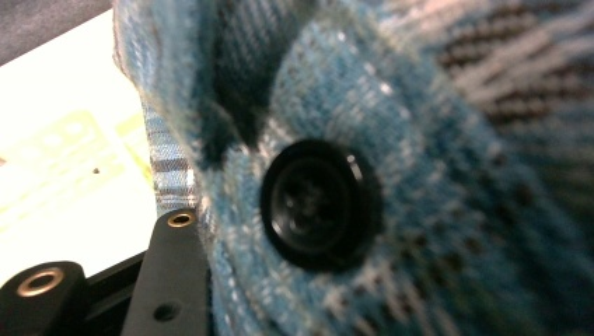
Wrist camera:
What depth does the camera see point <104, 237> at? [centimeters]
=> 23.0 cm
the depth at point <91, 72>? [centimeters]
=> 29.0 cm
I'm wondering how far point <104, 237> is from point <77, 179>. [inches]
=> 2.1 in
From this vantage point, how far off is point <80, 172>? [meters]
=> 0.243 m
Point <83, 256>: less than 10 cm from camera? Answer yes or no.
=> No
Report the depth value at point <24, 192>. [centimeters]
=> 23.2 cm
